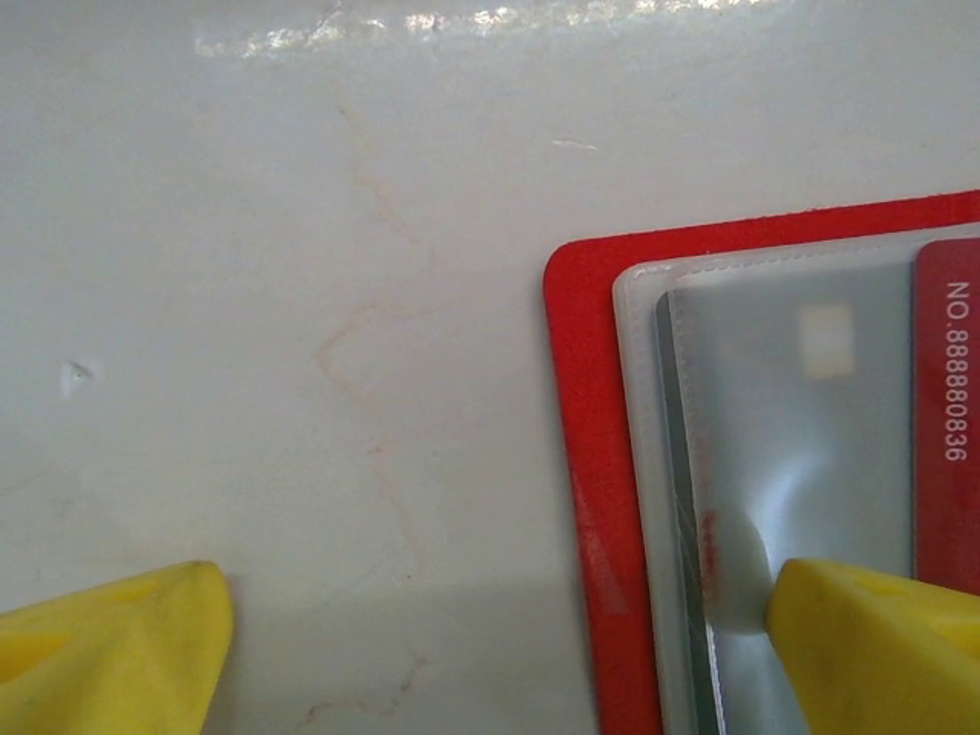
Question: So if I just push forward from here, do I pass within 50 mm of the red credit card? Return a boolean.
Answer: false

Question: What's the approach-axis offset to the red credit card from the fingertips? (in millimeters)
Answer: 26 mm

